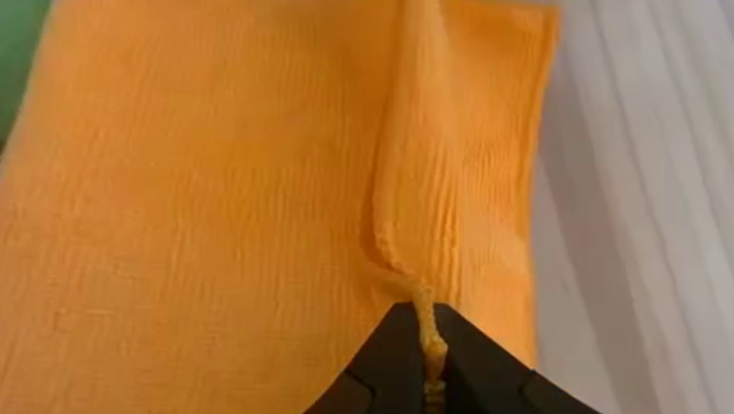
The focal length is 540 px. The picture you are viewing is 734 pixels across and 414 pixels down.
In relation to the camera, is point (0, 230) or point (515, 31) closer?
point (0, 230)

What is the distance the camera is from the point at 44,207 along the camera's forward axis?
5.31 inches

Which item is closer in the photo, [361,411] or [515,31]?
[361,411]

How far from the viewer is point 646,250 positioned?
219mm

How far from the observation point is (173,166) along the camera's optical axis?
5.98 inches

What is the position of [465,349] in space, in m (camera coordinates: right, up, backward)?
(0.015, -0.022, -0.083)

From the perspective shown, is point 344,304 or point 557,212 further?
point 557,212

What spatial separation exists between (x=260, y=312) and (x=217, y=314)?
0.011m

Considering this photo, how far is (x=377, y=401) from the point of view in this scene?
0.217 ft

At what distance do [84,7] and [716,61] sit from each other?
0.944 feet

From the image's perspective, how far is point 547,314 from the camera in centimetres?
19.2

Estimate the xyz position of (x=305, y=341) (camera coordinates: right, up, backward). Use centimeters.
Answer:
(-1.6, -3.5, -14.2)

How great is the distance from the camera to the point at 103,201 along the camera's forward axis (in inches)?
5.54

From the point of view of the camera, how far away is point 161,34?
0.162m

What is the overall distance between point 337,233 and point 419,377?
0.086m

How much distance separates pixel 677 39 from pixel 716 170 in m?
0.072

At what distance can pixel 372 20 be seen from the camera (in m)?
0.186
